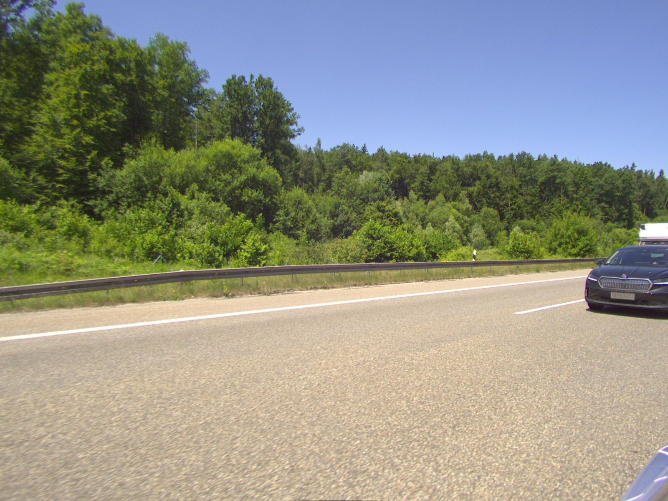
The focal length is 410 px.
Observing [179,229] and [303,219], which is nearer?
[179,229]

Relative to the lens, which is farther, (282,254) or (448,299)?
(282,254)

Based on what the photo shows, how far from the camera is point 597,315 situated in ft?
29.7

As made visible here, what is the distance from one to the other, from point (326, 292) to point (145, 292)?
5.32 meters

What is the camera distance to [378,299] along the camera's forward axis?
11.6 meters

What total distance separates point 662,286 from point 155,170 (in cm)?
4111

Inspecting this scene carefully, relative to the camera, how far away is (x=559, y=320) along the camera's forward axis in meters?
8.42

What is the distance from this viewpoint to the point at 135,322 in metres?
8.18

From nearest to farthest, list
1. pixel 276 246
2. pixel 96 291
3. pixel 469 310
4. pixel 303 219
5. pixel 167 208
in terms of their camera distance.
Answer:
1. pixel 469 310
2. pixel 96 291
3. pixel 167 208
4. pixel 276 246
5. pixel 303 219

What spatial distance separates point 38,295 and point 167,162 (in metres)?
33.6

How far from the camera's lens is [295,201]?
56.2 metres

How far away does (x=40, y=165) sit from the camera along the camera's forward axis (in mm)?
38017

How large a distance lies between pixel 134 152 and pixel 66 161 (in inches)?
266

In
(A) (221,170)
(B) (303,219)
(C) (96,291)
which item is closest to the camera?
(C) (96,291)

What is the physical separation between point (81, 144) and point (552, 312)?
42.3 meters

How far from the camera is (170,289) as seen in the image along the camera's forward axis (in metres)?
12.0

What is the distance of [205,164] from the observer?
40.1m

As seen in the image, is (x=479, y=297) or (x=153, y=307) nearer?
(x=153, y=307)

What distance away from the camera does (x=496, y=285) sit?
16.1 meters

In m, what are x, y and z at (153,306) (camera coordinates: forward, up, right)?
(10.34, -1.34, -4.48)

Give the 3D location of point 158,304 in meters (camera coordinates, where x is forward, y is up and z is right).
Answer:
(10.83, -1.34, -4.55)

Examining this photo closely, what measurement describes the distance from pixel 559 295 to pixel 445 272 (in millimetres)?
7445

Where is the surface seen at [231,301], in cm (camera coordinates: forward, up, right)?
(1131, -134, -278)
